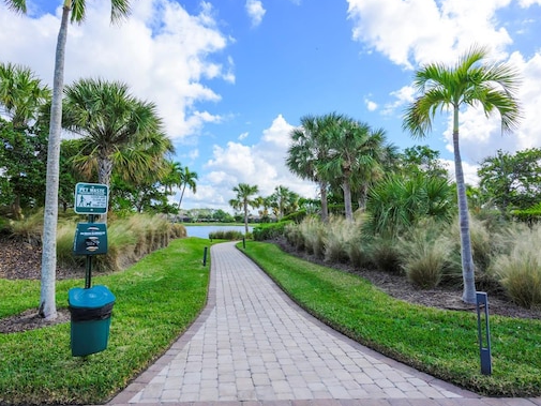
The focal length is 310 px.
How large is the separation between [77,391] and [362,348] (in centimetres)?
335

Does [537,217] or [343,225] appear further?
[343,225]

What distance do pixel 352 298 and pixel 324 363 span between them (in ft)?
9.36

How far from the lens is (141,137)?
1138 cm

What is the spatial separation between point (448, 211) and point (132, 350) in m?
9.69

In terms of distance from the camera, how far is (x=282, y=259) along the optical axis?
13521 millimetres

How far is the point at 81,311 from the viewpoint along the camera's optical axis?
121 inches

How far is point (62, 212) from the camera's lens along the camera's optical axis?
12588 millimetres

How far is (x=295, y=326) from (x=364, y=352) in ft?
4.56

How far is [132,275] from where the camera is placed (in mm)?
8741

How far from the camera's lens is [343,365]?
3.69 metres

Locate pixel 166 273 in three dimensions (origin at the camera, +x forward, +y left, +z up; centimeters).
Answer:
(954, 329, -223)

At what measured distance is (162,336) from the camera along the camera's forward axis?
4219 mm

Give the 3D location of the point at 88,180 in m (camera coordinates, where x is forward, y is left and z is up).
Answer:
(12.28, 7.56, 0.93)

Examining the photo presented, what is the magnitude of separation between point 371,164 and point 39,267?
592 inches

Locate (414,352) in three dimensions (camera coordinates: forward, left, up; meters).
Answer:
(3.84, -1.72, -1.81)

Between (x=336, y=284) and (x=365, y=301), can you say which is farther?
(x=336, y=284)

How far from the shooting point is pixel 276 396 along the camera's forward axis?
2.98 metres

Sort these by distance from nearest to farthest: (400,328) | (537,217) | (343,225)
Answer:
(400,328) → (537,217) → (343,225)

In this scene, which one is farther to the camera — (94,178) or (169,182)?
(169,182)

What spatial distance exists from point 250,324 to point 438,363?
9.42 feet

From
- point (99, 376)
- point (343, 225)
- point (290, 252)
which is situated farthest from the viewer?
point (290, 252)

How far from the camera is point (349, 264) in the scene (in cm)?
1089
